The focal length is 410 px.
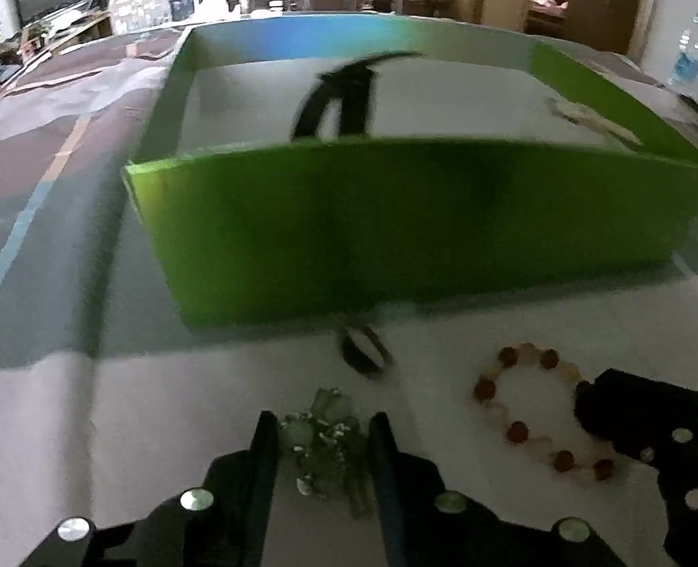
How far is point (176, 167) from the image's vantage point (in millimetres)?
99

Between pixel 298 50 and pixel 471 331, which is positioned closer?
pixel 471 331

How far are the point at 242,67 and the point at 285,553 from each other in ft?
0.928

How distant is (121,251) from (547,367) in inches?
7.77

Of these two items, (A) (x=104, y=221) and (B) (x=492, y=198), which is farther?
(A) (x=104, y=221)

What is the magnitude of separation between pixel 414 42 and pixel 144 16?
4670 mm

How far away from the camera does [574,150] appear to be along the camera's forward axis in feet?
0.405

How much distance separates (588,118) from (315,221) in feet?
0.583

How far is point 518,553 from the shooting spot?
61 mm

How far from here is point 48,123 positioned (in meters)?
0.293

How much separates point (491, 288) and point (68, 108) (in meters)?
0.406

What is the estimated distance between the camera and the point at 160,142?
13.6cm

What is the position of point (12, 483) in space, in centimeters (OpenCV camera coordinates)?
(-11.9, 6.8, 9.7)

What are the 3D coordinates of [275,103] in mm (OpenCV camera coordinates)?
(-47, -122, 257)

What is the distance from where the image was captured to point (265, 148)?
103 mm

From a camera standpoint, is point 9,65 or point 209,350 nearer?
point 209,350

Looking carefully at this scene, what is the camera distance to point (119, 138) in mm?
249

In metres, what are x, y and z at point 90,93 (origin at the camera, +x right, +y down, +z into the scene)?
(-0.263, -0.207, 0.336)

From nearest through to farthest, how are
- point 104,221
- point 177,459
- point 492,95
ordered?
point 177,459, point 104,221, point 492,95

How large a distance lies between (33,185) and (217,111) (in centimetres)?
14.0

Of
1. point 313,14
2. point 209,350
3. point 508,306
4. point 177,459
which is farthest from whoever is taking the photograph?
point 313,14

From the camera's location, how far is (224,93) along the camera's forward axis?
0.252 m

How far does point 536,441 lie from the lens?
12.8 centimetres
